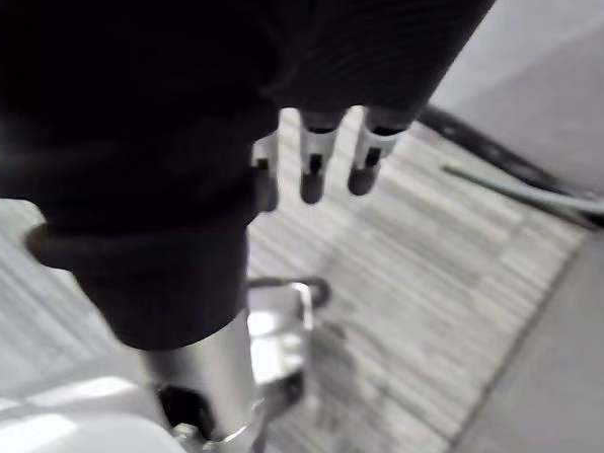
am i right that the spot at [518, 327] is further from camera than the spot at [149, 251]
(Y/N)
=> Y
From where this photo was taken, how far away is the spot at [11, 357]? Measure in cm.
=> roughly 61.6 centimeters
Okay, the spot at [484, 30] versus the spot at [186, 306]: which one's closer to the camera?
=> the spot at [186, 306]
distance from camera to the spot at [350, 70]? Measure in cm.
=> roughly 6.8 centimeters
Guess how far the spot at [506, 386] is from the lens. Measure in cm.
=> roughly 54.1 centimeters
Estimate how far the spot at [350, 70] lies from the spot at [518, 327] in the physical scene. Measure in cm.
=> roughly 66.3 centimeters
Measure the spot at [506, 386] to the spot at [149, 251], straight line. Measure in cm.
=> roughly 67.1 centimeters
